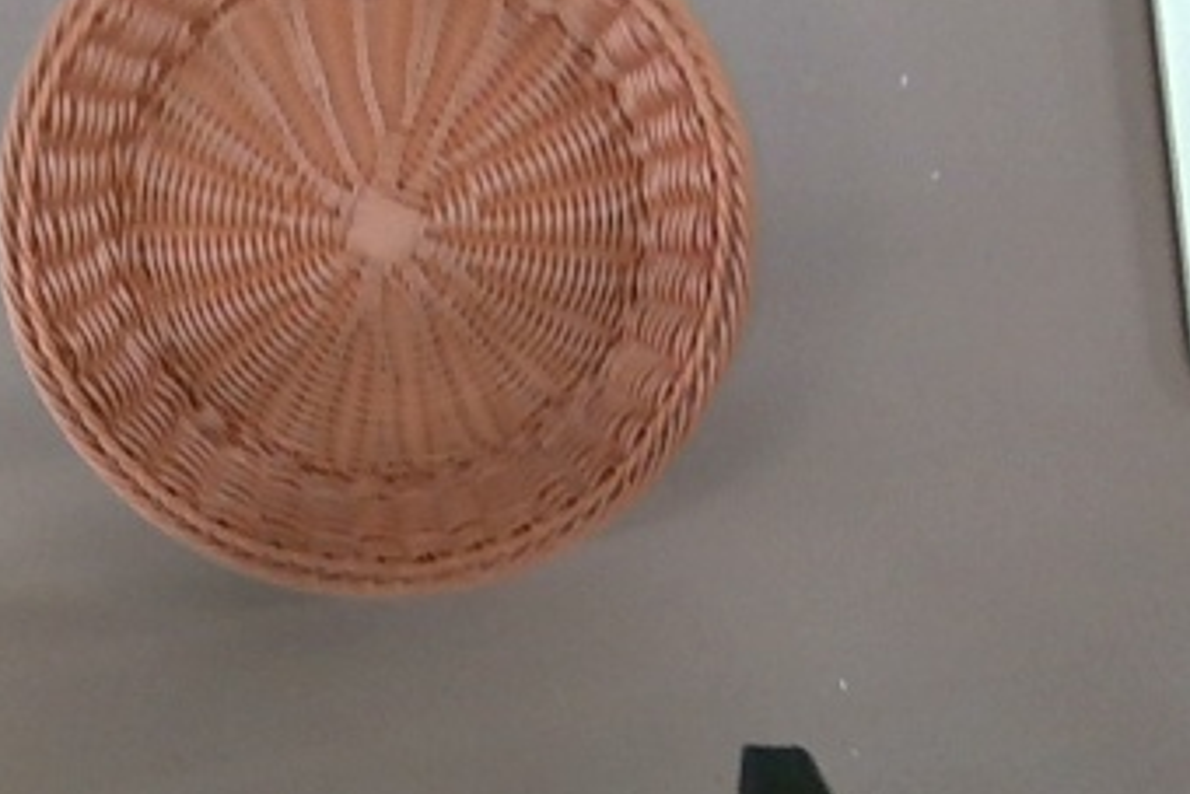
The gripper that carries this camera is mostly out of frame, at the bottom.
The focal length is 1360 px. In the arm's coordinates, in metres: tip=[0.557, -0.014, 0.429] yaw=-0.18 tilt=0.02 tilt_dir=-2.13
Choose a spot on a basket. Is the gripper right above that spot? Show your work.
Basket: at (376, 218)
Going straight down, the gripper lands at: (423, 274)
Offset right in the picture ≈ -0.020 m
Offset up in the picture ≈ 0.024 m
Picture right, in the arm's axes = (cos(yaw), sin(yaw)) = (cos(-0.18), sin(-0.18)) = (0.984, -0.179)
Picture up, in the arm's axes = (-sin(yaw), cos(yaw)) = (0.179, 0.984)
Move = offset right × picture right + offset up × picture up = -0.020 × (0.984, -0.179) + 0.024 × (0.179, 0.984) = (-0.015, 0.027) m
Target = tip + move = (0.557, -0.014) + (-0.015, 0.027) = (0.542, 0.013) m
Length of the move = √((-0.015)² + 0.027²) = 0.031 m
Lined up (within 0.02 m)? 0.031 ≥ 0.02, so no
